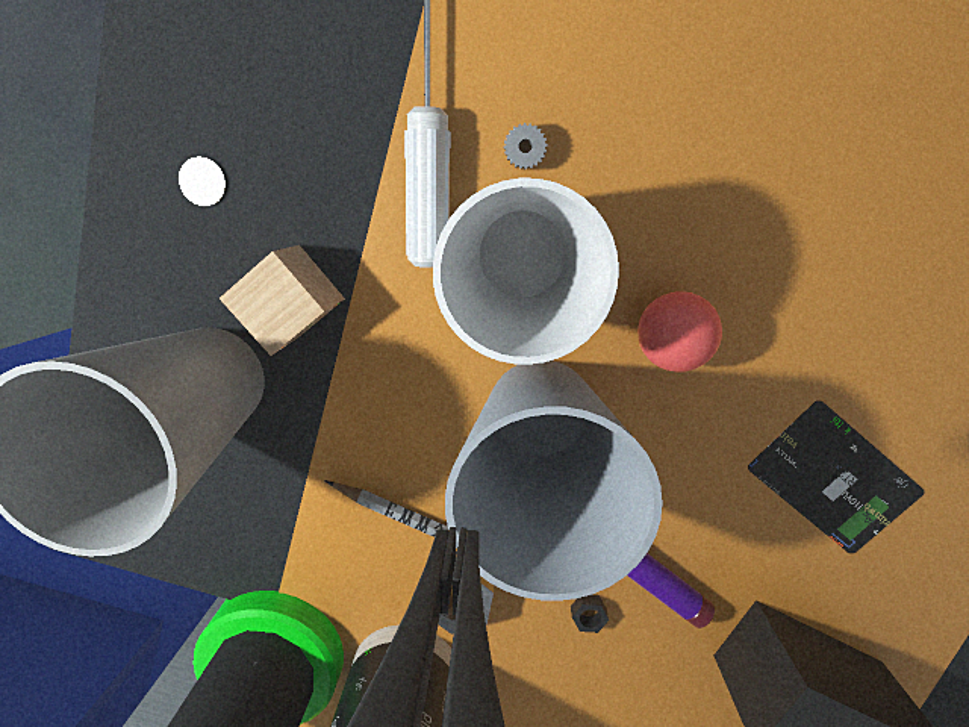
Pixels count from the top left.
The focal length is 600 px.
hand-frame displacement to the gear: right: 22 mm, then up: 118 mm, then forward: 162 mm
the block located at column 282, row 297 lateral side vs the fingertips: left
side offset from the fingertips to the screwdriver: left: 26 mm
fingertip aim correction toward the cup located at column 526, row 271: right: 22 mm, then up: 54 mm
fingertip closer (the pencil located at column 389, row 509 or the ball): the ball
